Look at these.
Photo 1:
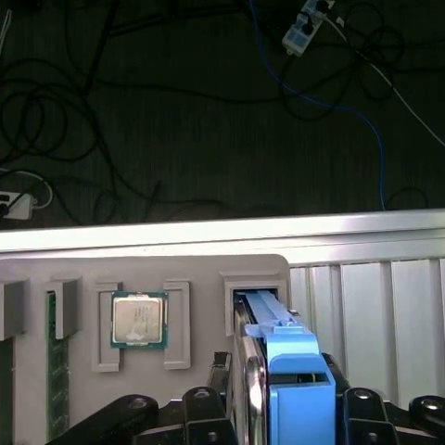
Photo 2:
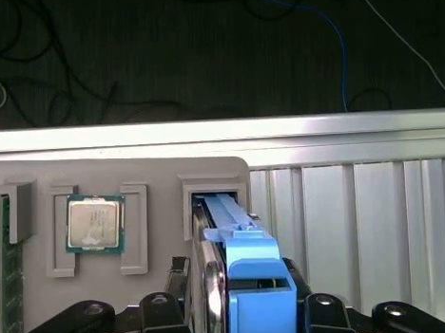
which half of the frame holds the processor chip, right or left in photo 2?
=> left
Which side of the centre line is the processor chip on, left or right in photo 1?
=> left
